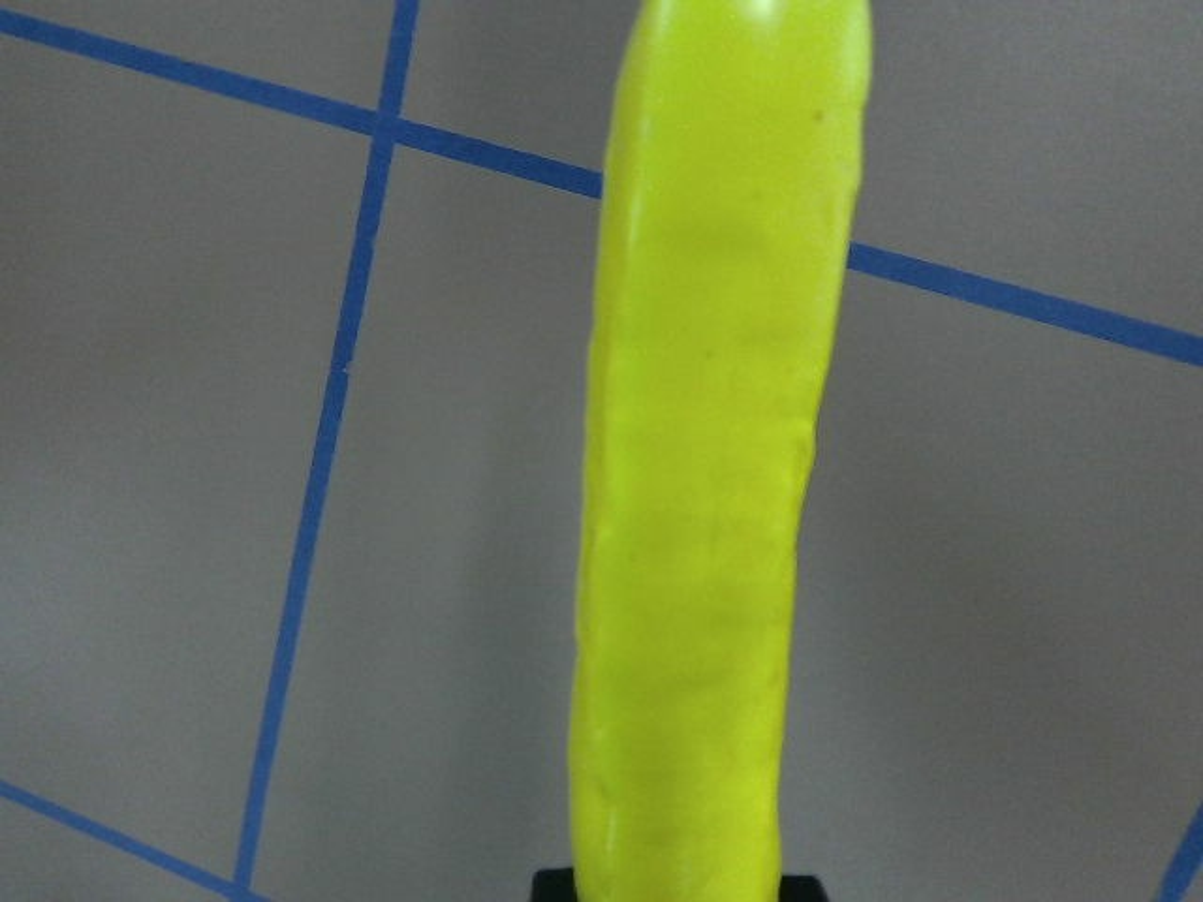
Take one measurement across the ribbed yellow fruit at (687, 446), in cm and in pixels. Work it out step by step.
True size ~ 3.4 cm
Opposite edges: (587, 438), (813, 458)
Size in pixels = sqrt((813 - 587)**2 + (458 - 438)**2) = 227 px
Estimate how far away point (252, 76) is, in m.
0.37
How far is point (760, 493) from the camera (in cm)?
12.2
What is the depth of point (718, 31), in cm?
11.1
